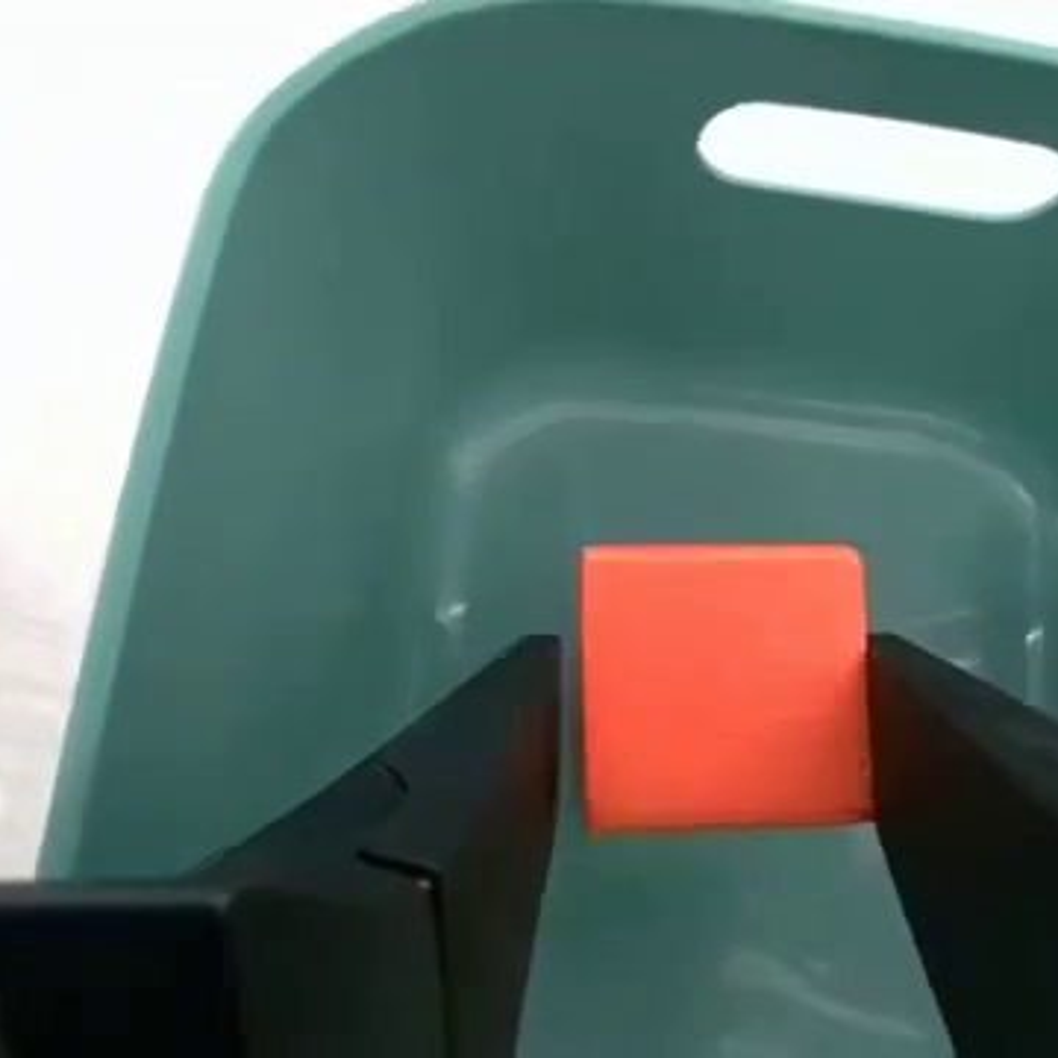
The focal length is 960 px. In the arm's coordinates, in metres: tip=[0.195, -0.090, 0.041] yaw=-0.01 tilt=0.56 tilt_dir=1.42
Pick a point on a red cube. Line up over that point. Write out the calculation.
Red cube: pixel (718, 683)
Where the gripper would land: (732, 686)
Error right in the image: about -0.003 m
Error up in the image: about 0.000 m
Image right, in the arm's axes = (cos(yaw), sin(yaw)) = (cos(-0.01), sin(-0.01)) = (1.000, -0.010)
Image up, in the arm's axes = (-sin(yaw), cos(yaw)) = (0.010, 1.000)
Move = error right * image right + error up * image up = -0.003 * (1.000, -0.010) + 0.000 * (0.010, 1.000) = (-0.003, 0.000) m
New position = tip + move = (0.195, -0.090) + (-0.003, 0.000) = (0.192, -0.090) m
Distance to move = sqrt((-0.003)^2 + 0.000^2) = 0.003 m
Lined up before the move (within 0.02 m)? 0.003 < 0.02, so yes
